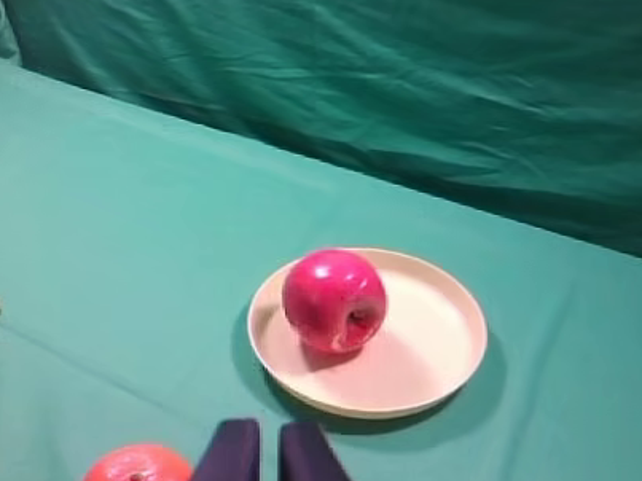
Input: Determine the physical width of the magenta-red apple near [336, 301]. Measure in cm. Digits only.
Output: 7.6
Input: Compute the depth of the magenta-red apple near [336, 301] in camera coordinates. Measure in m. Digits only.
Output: 0.571
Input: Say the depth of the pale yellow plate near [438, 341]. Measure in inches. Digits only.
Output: 24.7
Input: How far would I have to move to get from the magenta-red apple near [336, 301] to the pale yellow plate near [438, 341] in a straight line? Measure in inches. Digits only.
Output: 4.3
